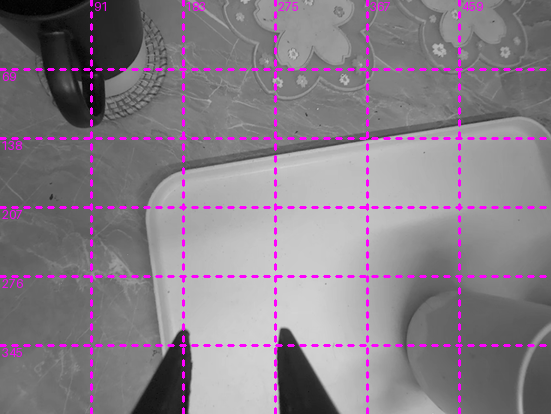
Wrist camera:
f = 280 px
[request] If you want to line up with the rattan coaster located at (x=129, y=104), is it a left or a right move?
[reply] Left.
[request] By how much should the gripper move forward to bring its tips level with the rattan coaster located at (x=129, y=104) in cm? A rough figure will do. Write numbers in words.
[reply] Eighteen centimetres.
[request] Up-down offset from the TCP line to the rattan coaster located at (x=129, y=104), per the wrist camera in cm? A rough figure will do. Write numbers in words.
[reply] Up by four centimetres.
